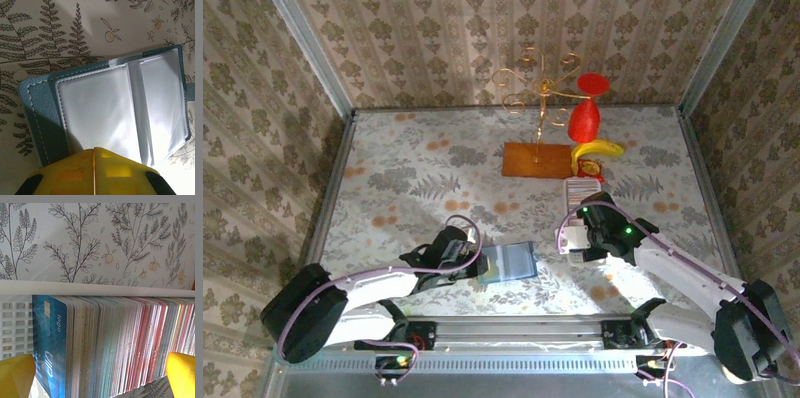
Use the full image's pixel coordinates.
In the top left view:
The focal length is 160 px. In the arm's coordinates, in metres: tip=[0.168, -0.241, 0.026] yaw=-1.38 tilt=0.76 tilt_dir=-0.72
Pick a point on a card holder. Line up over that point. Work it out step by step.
Card holder: at (102, 109)
Spot straight below the gripper: (82, 149)
Offset right in the picture: about 0.012 m
Offset up in the picture: about 0.026 m
Picture right, in the arm's axes = (cos(yaw), sin(yaw)) = (cos(-1.38), sin(-1.38)) = (0.190, -0.982)
Picture up, in the arm's axes = (-sin(yaw), cos(yaw)) = (0.982, 0.190)
Move = offset right * picture right + offset up * picture up = 0.012 * (0.190, -0.982) + 0.026 * (0.982, 0.190) = (0.028, -0.007) m
Target = tip + move = (0.168, -0.241) + (0.028, -0.007) = (0.196, -0.248) m
Length of the move = sqrt(0.028^2 + (-0.007)^2) = 0.029 m
Lined up already (within 0.02 m)? 0.029 >= 0.02, so no
